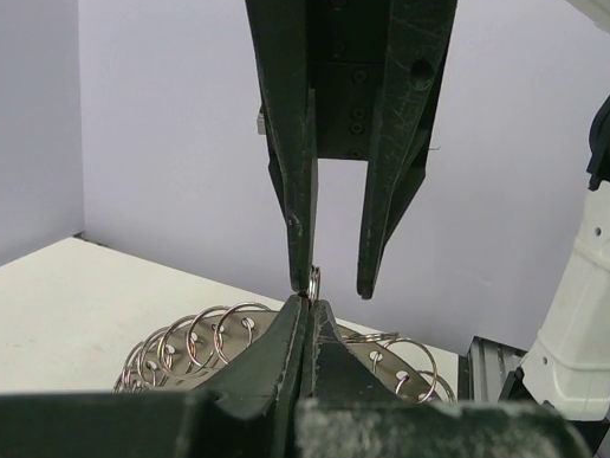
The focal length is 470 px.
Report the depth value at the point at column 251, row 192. It's about 772 mm away.
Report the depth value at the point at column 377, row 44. It's about 163 mm away.
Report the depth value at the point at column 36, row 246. It's about 803 mm away.
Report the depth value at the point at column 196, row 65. It's about 736 mm away.
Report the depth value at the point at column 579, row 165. It's about 609 mm away.
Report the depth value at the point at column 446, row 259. It's about 704 mm away.
